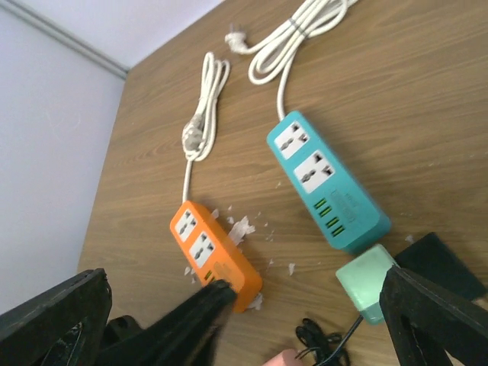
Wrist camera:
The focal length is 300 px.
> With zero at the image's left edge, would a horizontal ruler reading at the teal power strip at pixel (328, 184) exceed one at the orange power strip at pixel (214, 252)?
Yes.
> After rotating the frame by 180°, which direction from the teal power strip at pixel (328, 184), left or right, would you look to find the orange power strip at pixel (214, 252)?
Right.
